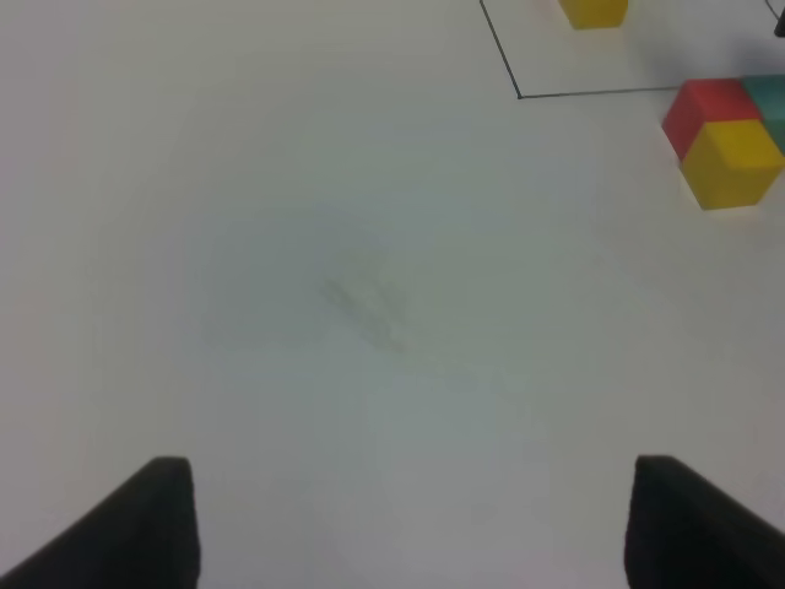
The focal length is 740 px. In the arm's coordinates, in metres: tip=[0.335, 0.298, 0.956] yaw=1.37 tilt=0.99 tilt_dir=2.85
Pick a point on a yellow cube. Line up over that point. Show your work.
Yellow cube: pixel (731, 165)
Going straight down, the gripper lands: below the picture
Offset right in the picture ≈ 0.209 m
Offset up in the picture ≈ 0.249 m
Picture right, in the arm's axes = (cos(yaw), sin(yaw)) = (cos(1.37), sin(1.37)) = (0.199, 0.980)
Picture up, in the arm's axes = (-sin(yaw), cos(yaw)) = (-0.980, 0.199)
Move = offset right × picture right + offset up × picture up = 0.209 × (0.199, 0.980) + 0.249 × (-0.980, 0.199) = (-0.202, 0.254) m
New position = tip + move = (0.335, 0.298) + (-0.202, 0.254) = (0.133, 0.552) m
Distance to move = √((-0.202)² + 0.254²) = 0.325 m
Lined up before moving (within 0.02 m)? 0.325 ≥ 0.02, so no
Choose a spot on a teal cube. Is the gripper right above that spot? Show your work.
Teal cube: pixel (764, 88)
Going straight down, the gripper lands: below the picture
Offset right in the picture ≈ 0.241 m
Offset up in the picture ≈ 0.306 m
Picture right, in the arm's axes = (cos(yaw), sin(yaw)) = (cos(1.37), sin(1.37)) = (0.199, 0.980)
Picture up, in the arm's axes = (-sin(yaw), cos(yaw)) = (-0.980, 0.199)
Move = offset right × picture right + offset up × picture up = 0.241 × (0.199, 0.980) + 0.306 × (-0.980, 0.199) = (-0.252, 0.297) m
New position = tip + move = (0.335, 0.298) + (-0.252, 0.297) = (0.083, 0.595) m
Distance to move = √((-0.252)² + 0.297²) = 0.390 m
Lined up (within 0.02 m)? 0.390 ≥ 0.02, so no
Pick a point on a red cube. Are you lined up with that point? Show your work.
Red cube: pixel (704, 101)
Going straight down, the gripper lands: below the picture
Offset right in the picture ≈ 0.202 m
Offset up in the picture ≈ 0.295 m
Picture right, in the arm's axes = (cos(yaw), sin(yaw)) = (cos(1.37), sin(1.37)) = (0.199, 0.980)
Picture up, in the arm's axes = (-sin(yaw), cos(yaw)) = (-0.980, 0.199)
Move = offset right × picture right + offset up × picture up = 0.202 × (0.199, 0.980) + 0.295 × (-0.980, 0.199) = (-0.249, 0.257) m
New position = tip + move = (0.335, 0.298) + (-0.249, 0.257) = (0.086, 0.555) m
Distance to move = √((-0.249)² + 0.257²) = 0.358 m
Lined up (within 0.02 m)? 0.358 ≥ 0.02, so no
